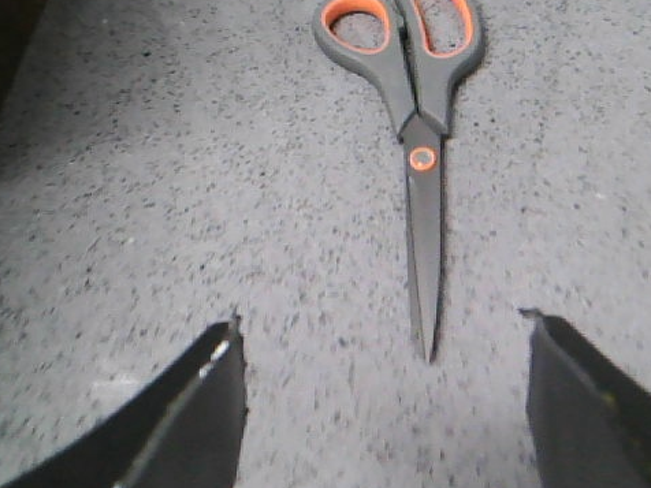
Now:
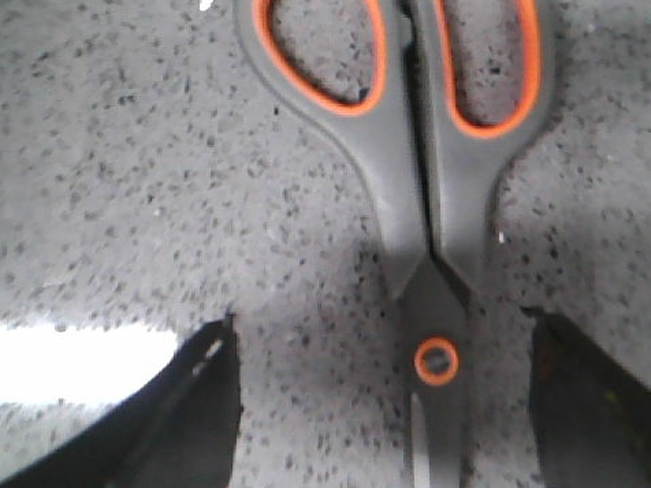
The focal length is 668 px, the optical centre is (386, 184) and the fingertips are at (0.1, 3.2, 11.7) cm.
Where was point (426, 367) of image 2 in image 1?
[416, 160]
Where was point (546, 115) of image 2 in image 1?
[478, 48]
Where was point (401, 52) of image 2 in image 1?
[398, 29]
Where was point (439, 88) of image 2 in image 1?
[419, 40]
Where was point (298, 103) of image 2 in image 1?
[344, 52]
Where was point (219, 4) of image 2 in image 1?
[305, 28]
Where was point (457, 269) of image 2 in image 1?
[431, 113]
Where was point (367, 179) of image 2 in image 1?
[380, 82]
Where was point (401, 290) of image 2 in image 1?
[400, 129]
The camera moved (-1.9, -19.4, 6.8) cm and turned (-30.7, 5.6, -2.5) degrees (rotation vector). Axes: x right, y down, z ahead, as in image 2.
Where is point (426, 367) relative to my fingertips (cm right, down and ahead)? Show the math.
Same point in image 1: (416, 160)
Lens distortion: small
Corrected for the turn = (416, 160) rotated by (30.7, -5.6, 2.5) degrees = (359, -246)
Shift in y = -246 - 367 = -613 px
Pixels from centre = -246 - 184 = -430 px
Depth = (focal length * move down - pixels from centre * move ahead) / shift = (668 * (-19.4) - (-430) * 6.8) / (-613) = (-12959.2 - (-2924)) / (-613) = -10035.2 / (-613) = 16.4 cm
Right of the camera = (x - centre x) * depth / focal length = (426 - 386) * 16.4 / 668 = 1.0 cm
Down from the camera = (y - centre y) * depth / focal length = (367 - 184) * 16.4 / 668 = 4.5 cm
From the fingertips = (right, down, depth) - fingertips = (1.0, 4.5, 16.4) - (0.1, 3.2, 11.7) = (0.9, 1.3, 4.7) cm
Between the fingers? no
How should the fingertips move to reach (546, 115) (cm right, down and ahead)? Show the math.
Same point in image 1: (478, 48)
Lens distortion: small
Corrected for the turn = (478, 48) rotated by (30.7, -5.6, 2.5) degrees = (446, -412)
Shift in y = -412 - 115 = -527 px
Pixels from centre = -412 - 184 = -596 px
Depth = (focal length * move down - pixels from centre * move ahead) / shift = (668 * (-19.4) - (-596) * 6.8) / (-527) = (-12959.2 - (-4052.8)) / (-527) = -8906.4 / (-527) = 16.9 cm
Right of the camera = (x - centre x) * depth / focal length = (546 - 386) * 16.9 / 668 = 4.0 cm
Down from the camera = (y - centre y) * depth / focal length = (115 - 184) * 16.9 / 668 = -1.7 cm
From the fingertips = (right, down, depth) - fingertips = (4.0, -1.7, 16.9) - (0.1, 3.2, 11.7) = (3.9, -4.9, 5.2) cm
Between the fingers? no
